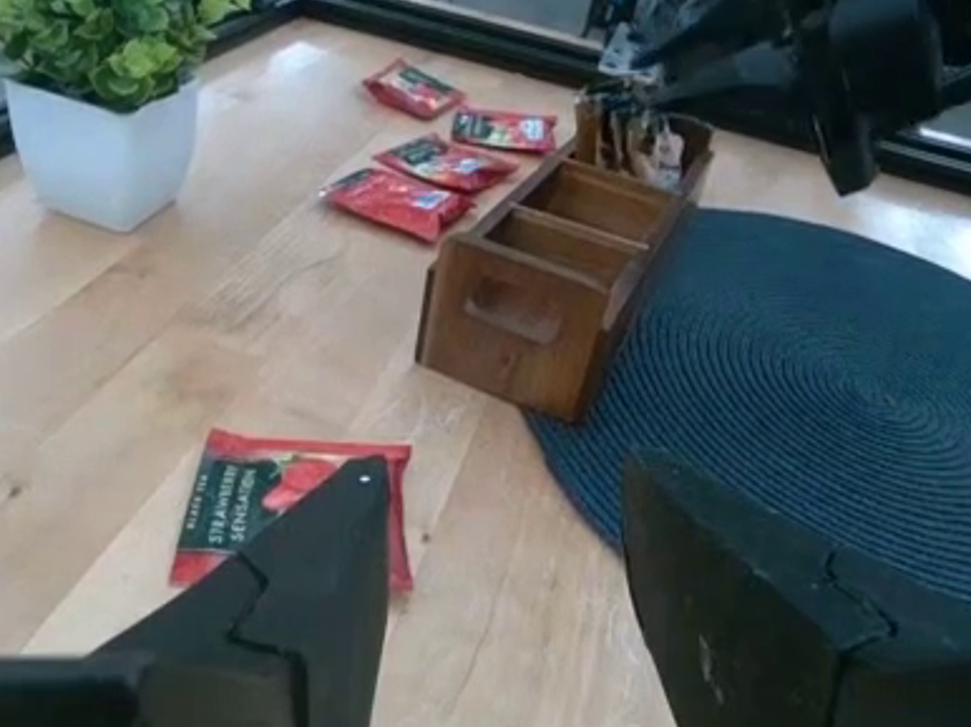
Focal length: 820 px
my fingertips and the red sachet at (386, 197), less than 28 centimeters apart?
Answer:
no
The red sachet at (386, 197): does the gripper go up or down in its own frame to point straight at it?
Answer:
down
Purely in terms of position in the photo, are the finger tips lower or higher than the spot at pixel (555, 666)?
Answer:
higher
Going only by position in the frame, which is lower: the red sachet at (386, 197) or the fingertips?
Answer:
the fingertips
